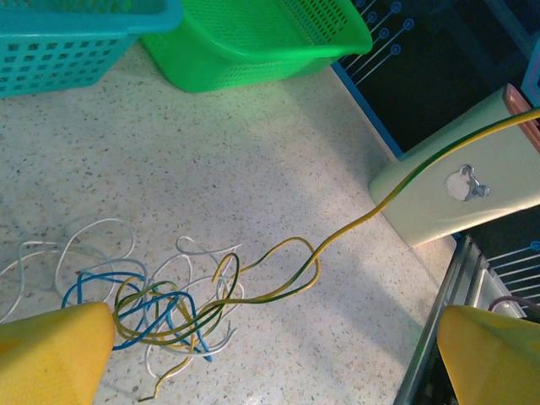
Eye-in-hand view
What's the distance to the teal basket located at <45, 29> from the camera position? 6.8 in
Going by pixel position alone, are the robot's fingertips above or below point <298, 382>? above
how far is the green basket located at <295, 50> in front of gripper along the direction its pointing 12.0 in
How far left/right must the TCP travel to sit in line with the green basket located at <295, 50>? right 0.8 in
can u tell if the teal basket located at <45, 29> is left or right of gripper left
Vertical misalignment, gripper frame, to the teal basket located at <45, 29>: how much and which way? up 3.0 in
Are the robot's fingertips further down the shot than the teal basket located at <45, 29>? yes
